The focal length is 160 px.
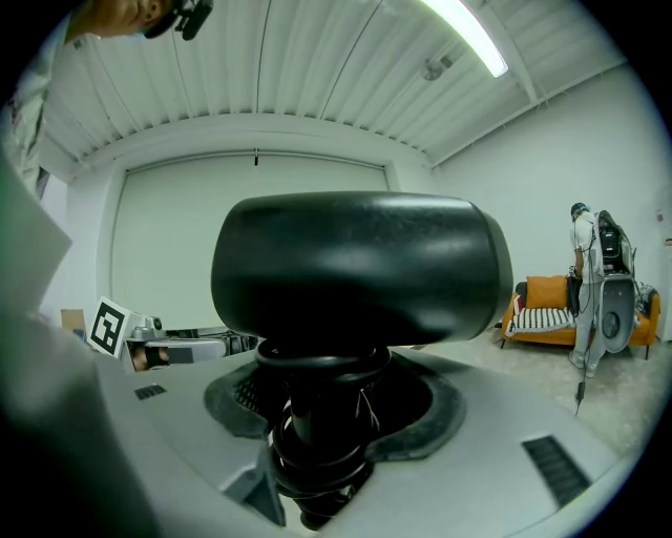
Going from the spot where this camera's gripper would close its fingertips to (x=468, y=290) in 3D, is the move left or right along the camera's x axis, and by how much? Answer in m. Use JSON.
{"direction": "right", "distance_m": 0.063}

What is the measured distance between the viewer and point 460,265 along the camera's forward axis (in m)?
0.053

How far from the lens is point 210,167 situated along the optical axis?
133.9cm

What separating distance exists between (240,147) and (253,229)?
211.8cm

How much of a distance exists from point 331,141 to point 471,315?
216.1 cm

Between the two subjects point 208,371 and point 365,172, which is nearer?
point 208,371

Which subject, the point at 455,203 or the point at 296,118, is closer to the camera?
the point at 455,203

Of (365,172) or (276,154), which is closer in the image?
(276,154)

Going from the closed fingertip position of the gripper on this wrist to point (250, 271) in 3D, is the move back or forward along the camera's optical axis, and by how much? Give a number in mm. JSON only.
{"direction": "back", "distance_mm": 46}

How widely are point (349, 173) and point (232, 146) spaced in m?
1.454

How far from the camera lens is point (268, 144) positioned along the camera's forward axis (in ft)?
4.902

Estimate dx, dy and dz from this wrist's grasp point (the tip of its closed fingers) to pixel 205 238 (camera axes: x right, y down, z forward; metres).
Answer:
(-1.200, -0.300, 1.173)

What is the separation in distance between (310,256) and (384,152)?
2501mm

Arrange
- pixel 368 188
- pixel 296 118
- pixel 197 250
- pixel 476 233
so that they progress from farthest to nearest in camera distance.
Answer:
pixel 368 188 → pixel 296 118 → pixel 197 250 → pixel 476 233

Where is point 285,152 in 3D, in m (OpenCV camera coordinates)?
(-0.553, -1.318, 1.631)

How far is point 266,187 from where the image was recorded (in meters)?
1.545

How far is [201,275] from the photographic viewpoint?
1.230m

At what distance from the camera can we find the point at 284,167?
5.377ft

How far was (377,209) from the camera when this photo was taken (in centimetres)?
6.3

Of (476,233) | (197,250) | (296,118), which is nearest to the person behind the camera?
(476,233)

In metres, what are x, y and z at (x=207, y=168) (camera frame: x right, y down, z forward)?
(-1.363, -1.045, 1.326)

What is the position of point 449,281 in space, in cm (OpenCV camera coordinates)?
(4.6, 0.7, 5.4)

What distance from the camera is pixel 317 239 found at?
5.9 cm

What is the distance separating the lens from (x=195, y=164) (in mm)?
1275

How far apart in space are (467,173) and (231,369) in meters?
3.128

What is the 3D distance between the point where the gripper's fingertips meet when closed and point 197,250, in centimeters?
170.1

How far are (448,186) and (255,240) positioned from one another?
3168 millimetres
